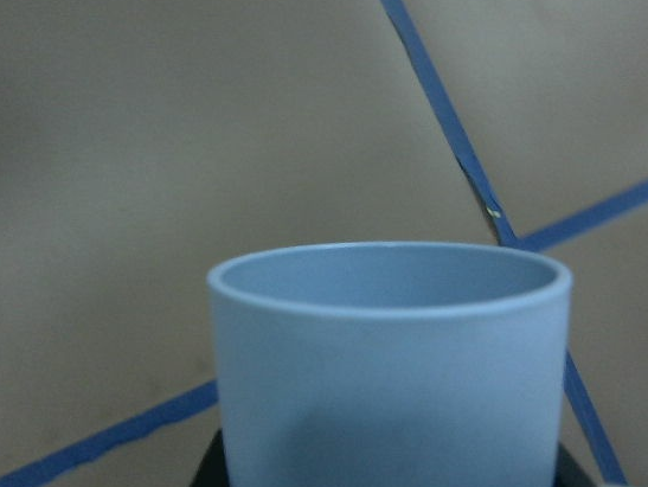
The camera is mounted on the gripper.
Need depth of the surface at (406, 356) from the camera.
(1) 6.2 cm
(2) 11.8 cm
(2) 11.8 cm
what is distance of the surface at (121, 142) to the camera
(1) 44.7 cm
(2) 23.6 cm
(2) 23.6 cm
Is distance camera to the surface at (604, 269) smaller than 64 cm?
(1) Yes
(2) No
(1) Yes
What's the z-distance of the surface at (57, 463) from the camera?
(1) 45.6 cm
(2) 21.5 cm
(2) 21.5 cm
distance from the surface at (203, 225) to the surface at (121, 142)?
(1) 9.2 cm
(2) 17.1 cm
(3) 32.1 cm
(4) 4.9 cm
(4) 4.9 cm
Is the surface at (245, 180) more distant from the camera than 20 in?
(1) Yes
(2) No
(2) No
